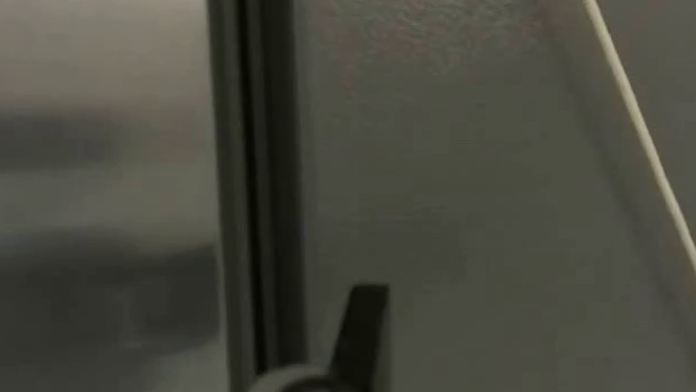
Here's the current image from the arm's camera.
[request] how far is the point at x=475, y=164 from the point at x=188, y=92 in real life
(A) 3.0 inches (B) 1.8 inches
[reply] (A)
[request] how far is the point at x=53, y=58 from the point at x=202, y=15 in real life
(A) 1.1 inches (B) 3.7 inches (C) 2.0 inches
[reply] (A)
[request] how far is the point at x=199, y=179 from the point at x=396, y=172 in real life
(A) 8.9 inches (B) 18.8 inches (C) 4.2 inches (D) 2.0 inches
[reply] (D)
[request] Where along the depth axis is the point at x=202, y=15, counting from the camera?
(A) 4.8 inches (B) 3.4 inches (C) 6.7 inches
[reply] (C)
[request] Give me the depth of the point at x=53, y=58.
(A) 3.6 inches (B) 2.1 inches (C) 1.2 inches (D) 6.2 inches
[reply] (D)
